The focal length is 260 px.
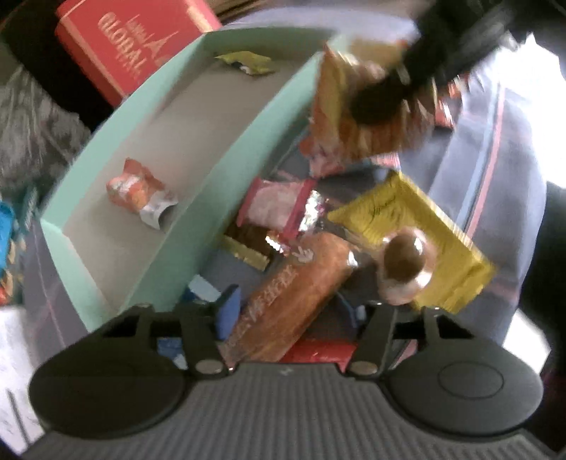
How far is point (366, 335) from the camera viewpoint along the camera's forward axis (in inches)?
2.95

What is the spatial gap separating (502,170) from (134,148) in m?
0.434

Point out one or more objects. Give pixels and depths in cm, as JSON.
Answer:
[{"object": "long brown bar", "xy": [297, 294], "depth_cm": 13.4}, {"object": "yellow pack", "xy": [425, 219], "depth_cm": 15.9}, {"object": "chocolate egg", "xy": [405, 265], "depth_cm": 14.3}]

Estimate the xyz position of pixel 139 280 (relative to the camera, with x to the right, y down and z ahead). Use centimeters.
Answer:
(-9.8, 3.6, 15.5)

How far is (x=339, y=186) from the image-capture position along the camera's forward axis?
212 mm

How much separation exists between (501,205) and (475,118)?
0.105 m

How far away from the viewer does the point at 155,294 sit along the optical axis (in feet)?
0.563

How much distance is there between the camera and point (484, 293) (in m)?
0.142

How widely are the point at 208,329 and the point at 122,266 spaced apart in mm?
208

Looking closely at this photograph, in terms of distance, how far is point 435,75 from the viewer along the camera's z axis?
0.260 feet

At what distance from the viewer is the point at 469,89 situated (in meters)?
0.221

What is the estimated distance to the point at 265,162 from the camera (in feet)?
0.733

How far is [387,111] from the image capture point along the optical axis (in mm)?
110

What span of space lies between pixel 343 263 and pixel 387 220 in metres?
0.051

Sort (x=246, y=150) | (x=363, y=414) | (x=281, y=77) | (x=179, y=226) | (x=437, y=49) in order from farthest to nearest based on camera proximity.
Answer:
(x=281, y=77) → (x=246, y=150) → (x=179, y=226) → (x=437, y=49) → (x=363, y=414)

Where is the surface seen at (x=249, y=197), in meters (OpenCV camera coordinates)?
(-0.027, -0.022, 0.201)

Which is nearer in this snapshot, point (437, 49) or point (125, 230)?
point (437, 49)

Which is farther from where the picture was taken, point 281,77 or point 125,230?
point 281,77
